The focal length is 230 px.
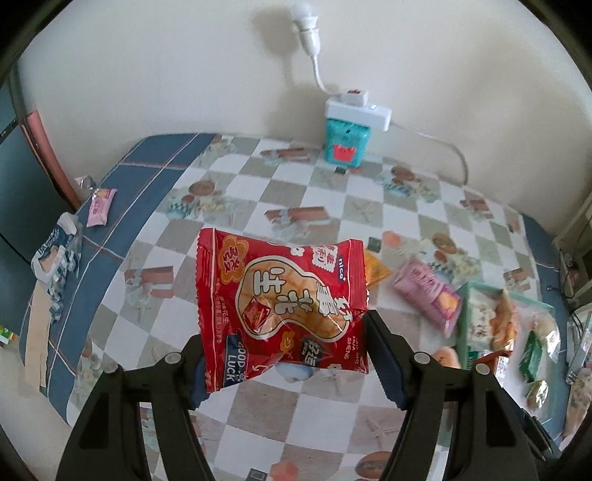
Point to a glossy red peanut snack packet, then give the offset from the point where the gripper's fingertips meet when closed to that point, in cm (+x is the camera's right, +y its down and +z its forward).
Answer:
[281, 307], offset (-0.5, -1.4, -4.2)

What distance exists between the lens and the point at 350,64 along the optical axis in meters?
0.30

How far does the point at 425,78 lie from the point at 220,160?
443 mm

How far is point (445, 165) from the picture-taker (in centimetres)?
40.6

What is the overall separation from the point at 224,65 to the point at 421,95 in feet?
1.33

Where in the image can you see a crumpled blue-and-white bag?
[56,255]

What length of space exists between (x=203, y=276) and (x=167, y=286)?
0.25 metres

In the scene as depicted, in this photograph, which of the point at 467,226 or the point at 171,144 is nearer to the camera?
the point at 467,226

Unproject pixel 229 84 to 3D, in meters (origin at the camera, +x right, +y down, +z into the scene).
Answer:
(-0.144, -0.372, 0.383)

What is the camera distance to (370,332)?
3.75 inches

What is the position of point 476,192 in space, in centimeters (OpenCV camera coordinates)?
(43.0, -14.7, 39.6)

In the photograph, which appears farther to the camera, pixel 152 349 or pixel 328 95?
pixel 328 95

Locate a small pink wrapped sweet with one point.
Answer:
(100, 205)

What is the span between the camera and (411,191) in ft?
1.28

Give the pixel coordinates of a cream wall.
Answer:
(148, 67)

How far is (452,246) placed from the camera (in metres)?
0.32

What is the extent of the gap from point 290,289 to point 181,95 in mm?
595

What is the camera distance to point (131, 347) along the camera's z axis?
22.6cm

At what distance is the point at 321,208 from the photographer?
0.36 metres

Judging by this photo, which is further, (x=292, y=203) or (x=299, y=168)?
(x=299, y=168)

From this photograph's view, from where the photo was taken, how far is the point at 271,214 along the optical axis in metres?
0.35
